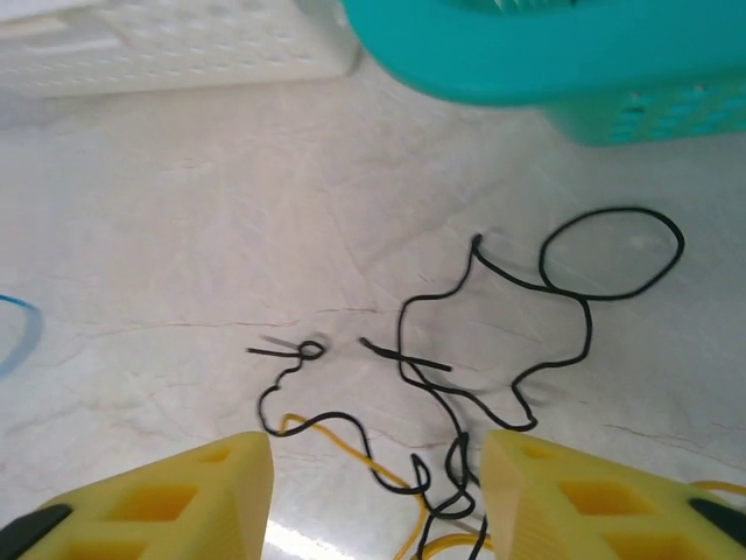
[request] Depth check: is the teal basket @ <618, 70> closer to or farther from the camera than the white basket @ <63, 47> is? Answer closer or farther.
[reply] Closer.
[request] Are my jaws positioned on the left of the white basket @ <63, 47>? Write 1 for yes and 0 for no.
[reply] 0
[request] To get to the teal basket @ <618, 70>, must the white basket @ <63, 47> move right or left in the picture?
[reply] Right.
